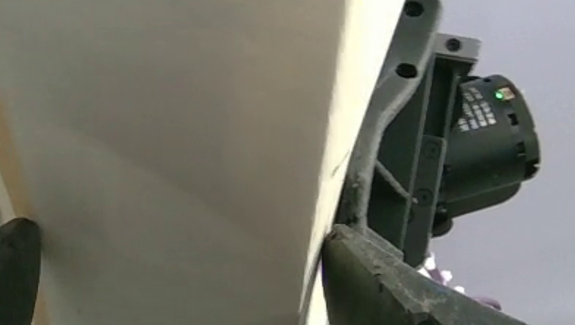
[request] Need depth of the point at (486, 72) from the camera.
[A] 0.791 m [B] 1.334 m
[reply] A
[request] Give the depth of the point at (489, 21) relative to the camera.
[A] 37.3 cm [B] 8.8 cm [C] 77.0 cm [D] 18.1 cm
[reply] C
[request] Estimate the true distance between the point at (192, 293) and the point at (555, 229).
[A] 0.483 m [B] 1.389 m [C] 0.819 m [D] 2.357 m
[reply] C
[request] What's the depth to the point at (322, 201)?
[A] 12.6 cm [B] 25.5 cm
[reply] A
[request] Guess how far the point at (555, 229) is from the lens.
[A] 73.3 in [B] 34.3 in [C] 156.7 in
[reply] B
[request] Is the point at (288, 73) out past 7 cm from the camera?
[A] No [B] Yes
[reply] B
